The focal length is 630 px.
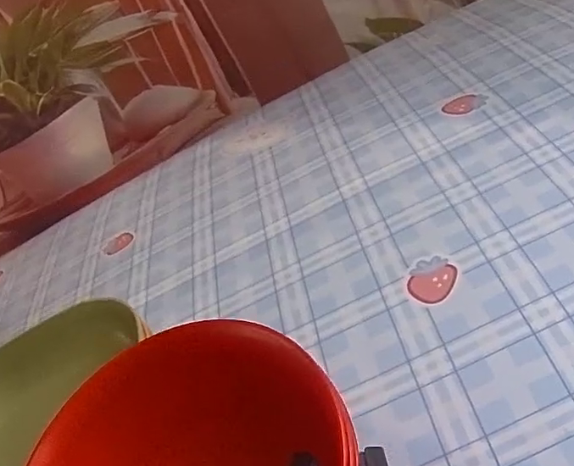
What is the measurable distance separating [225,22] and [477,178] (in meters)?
0.396

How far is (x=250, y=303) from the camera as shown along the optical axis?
13.31 inches

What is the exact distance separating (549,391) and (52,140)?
589 millimetres

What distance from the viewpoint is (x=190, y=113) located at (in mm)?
680

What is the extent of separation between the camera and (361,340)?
0.279 metres

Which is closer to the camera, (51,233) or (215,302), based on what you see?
(215,302)

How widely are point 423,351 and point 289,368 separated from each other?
0.370ft

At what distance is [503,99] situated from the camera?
379mm

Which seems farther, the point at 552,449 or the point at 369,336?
the point at 369,336

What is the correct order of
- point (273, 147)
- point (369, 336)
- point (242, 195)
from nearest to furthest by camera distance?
point (369, 336) → point (242, 195) → point (273, 147)

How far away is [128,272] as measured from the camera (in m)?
0.434

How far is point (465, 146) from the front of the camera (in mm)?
359

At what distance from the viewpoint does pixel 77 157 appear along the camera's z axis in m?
0.671

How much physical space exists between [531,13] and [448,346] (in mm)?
333

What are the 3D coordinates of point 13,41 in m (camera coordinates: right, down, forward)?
(-0.283, -0.203, 0.594)

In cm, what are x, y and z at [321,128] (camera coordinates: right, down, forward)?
(2.4, -7.7, 45.9)

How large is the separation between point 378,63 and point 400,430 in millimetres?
361

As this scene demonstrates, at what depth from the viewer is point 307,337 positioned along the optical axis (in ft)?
0.976

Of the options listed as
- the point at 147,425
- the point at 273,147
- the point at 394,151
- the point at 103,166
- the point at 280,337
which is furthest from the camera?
the point at 103,166

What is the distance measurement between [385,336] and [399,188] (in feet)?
0.361

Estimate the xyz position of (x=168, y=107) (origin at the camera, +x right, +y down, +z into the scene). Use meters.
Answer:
(-0.129, -0.137, 0.671)

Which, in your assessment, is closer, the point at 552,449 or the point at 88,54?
the point at 552,449

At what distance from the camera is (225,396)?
0.594ft
